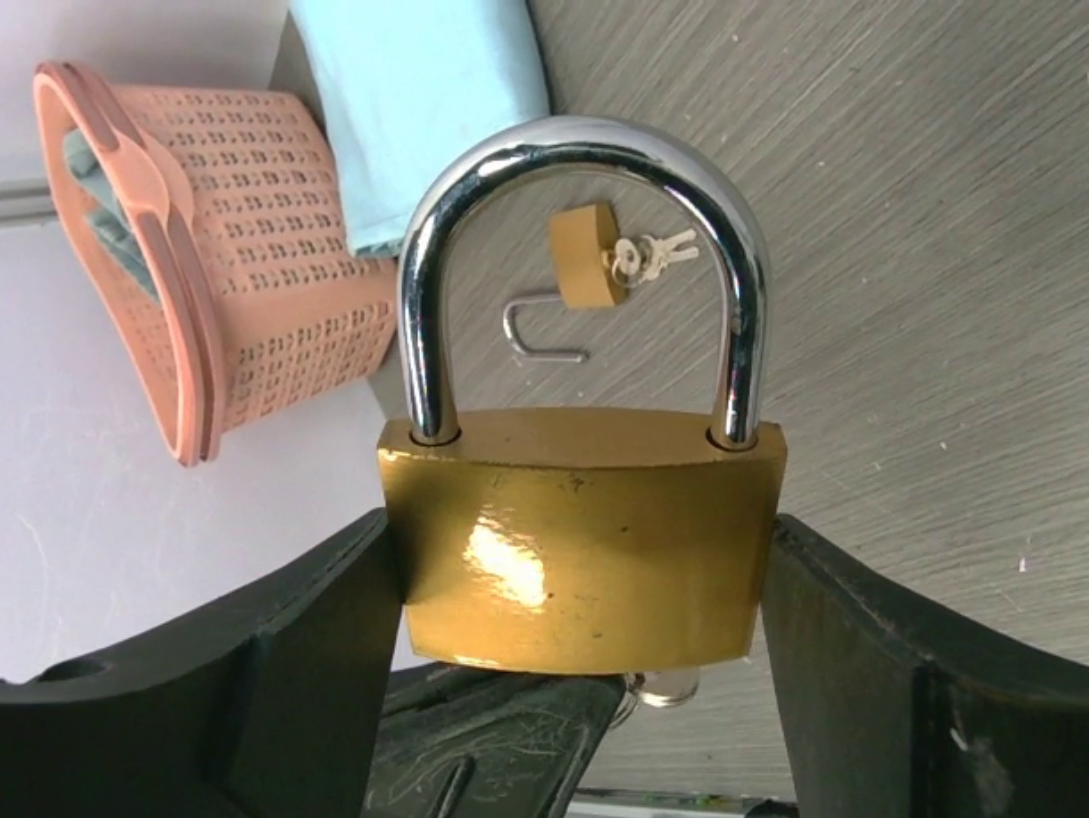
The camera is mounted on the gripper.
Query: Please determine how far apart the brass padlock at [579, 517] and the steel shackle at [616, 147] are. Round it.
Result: 6 cm.
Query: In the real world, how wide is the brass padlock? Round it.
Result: 5 cm.
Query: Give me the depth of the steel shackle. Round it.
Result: 10 cm.
